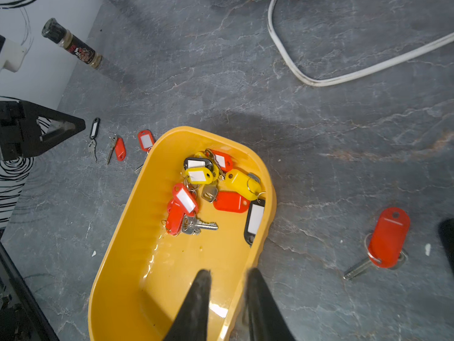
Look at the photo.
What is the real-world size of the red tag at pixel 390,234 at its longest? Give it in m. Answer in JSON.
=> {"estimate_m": 0.049}
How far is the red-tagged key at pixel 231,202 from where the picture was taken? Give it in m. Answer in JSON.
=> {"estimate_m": 0.250}
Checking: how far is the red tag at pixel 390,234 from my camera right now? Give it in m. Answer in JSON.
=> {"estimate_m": 0.172}
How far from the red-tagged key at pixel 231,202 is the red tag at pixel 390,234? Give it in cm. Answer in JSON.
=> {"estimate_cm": 15.4}
